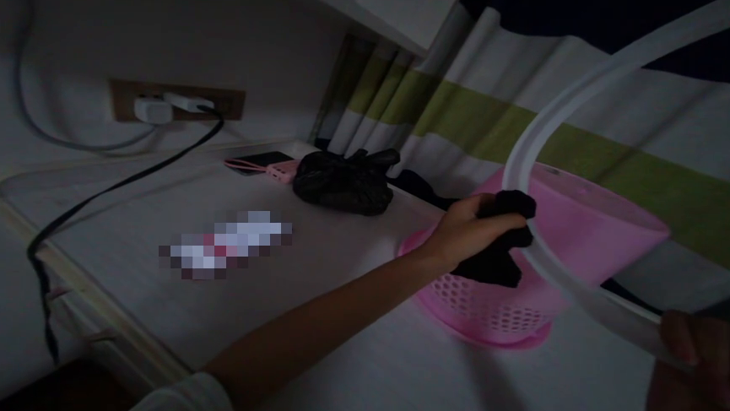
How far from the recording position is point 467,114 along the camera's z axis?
63.2 cm

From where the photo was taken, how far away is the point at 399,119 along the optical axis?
66.2 centimetres

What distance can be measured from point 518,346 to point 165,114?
70.3cm

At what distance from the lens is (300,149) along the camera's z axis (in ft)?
2.492

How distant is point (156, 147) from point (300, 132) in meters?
0.329

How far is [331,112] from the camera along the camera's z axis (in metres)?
0.781

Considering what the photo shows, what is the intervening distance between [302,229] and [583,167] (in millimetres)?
622

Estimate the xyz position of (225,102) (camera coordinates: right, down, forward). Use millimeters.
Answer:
(-265, -262, 501)

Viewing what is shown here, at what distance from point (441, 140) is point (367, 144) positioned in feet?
0.718

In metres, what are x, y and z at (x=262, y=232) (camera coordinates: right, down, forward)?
(-0.153, 0.052, 0.418)

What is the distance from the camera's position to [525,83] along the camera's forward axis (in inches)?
19.33

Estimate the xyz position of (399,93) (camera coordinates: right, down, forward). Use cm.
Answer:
(8.4, -35.5, 59.4)

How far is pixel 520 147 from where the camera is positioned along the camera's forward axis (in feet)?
0.808

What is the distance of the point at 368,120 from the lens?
0.663 meters

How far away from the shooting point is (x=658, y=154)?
474mm

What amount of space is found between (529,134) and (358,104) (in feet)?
1.680

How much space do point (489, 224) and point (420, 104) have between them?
1.985 ft

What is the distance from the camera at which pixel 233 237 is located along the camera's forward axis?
0.403 m
